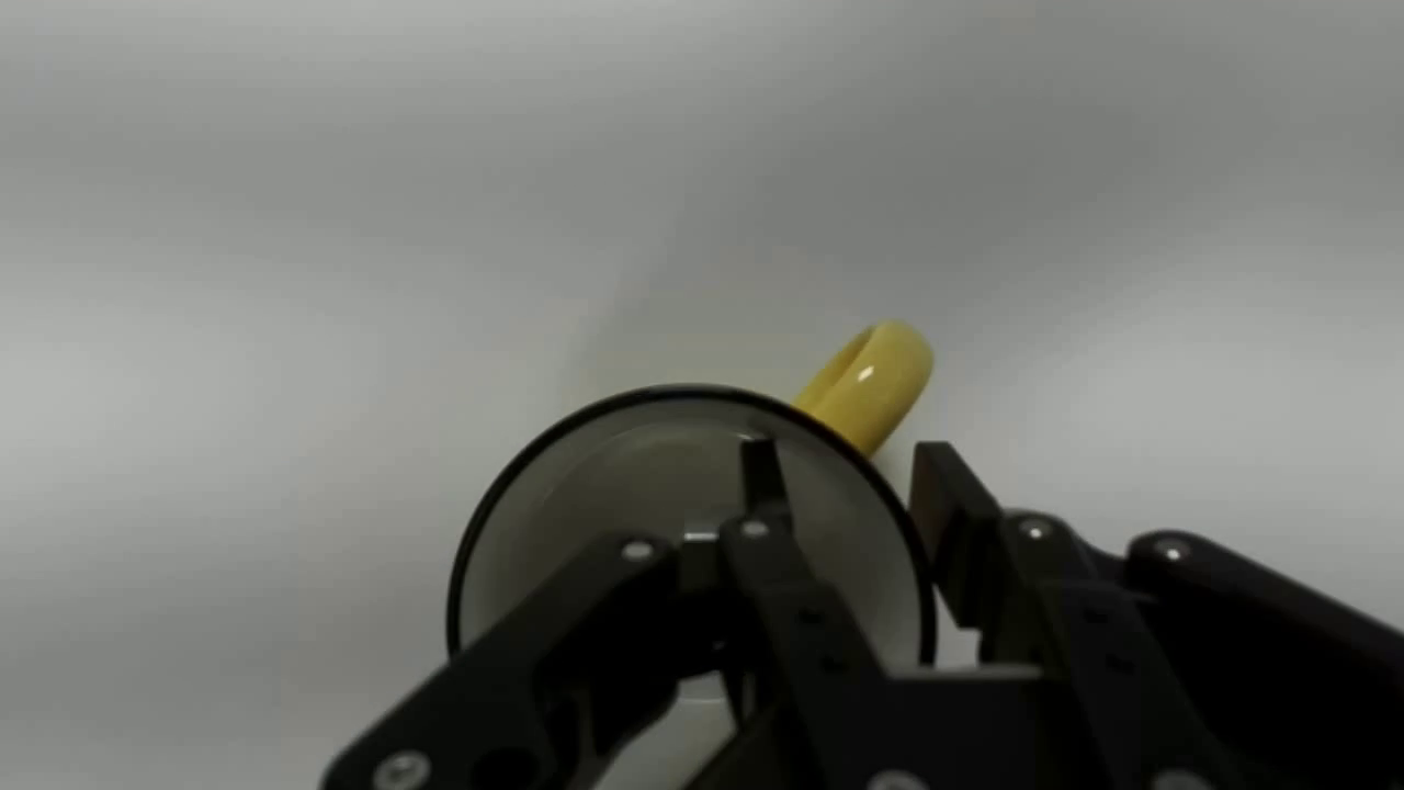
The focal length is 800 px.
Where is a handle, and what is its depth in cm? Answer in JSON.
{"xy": [864, 387], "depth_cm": 18.3}
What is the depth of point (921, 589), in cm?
15.9
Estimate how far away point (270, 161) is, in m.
0.233
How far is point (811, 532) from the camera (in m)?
0.166
